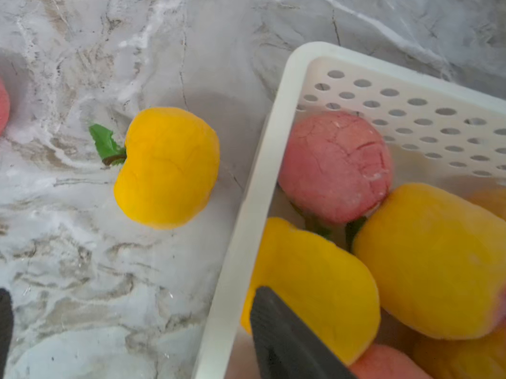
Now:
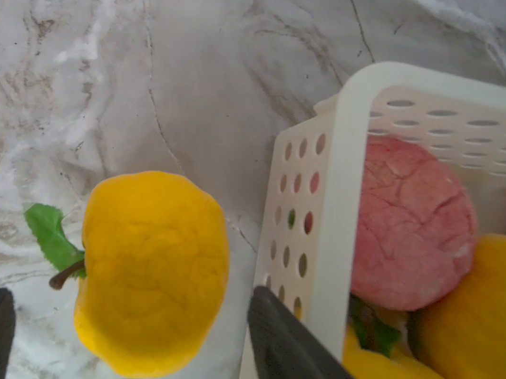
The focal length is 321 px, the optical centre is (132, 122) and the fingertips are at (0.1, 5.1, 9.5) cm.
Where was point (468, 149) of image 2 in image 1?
[396, 124]
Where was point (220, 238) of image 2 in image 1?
[212, 146]
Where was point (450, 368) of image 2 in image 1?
[364, 256]
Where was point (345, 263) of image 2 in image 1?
[278, 156]
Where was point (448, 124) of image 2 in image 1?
[371, 94]
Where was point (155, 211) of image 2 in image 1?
[174, 124]
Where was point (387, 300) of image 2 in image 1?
[323, 205]
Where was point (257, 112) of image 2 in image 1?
[255, 97]
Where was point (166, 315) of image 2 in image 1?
[174, 177]
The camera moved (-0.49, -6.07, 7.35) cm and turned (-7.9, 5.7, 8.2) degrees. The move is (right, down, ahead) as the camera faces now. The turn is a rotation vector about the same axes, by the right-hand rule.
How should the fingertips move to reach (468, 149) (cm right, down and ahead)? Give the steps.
Same point in image 1: (396, 124)
Lens distortion: small
With the camera's turn undone = (396, 124) rotated by (7.9, -5.7, -8.2) degrees = (345, 48)
Shift in x = 345 − 468 = -123 px
Pixels from centre = 345 − 132 = 213 px
Depth = (focal length × move right − pixels from centre × move ahead) ÷ shift = (321 × (-0.49) − 213 × 7.35) ÷ (-123) = (-157.29 − 1565.55) ÷ (-123) = -1722.84 ÷ (-123) = 14.0 cm
Right of the camera ≈ 14.8 cm
Down from the camera ≈ 1.1 cm
Offset = (right, down, depth) − fingertips = (14.8, 1.1, 14.0) − (0.1, 5.1, 9.5) = (14.7, -4.0, 4.5) cm
Between the fingers? no
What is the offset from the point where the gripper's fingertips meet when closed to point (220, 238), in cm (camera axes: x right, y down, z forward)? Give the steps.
Same point in image 1: (212, 146)
Lens distortion: small
With the camera's turn undone = (212, 146) rotated by (7.9, -5.7, -8.2) degrees = (178, 93)
Shift in y = 93 − 238 = -145 px
Pixels from centre = 93 − 122 = -29 px
Depth = (focal length × move down − pixels from centre × move ahead) ÷ shift = (321 × (-6.07) − (-29) × 7.35) ÷ (-145) = (-1948.47 − (-213.15)) ÷ (-145) = -1735.32 ÷ (-145) = 12.0 cm
Right of the camera ≈ 3.3 cm
Down from the camera ≈ 4.0 cm
Offset = (right, down, depth) − fingertips = (3.3, 4.0, 12.0) − (0.1, 5.1, 9.5) = (3.2, -1.1, 2.5) cm
Between the fingers? no
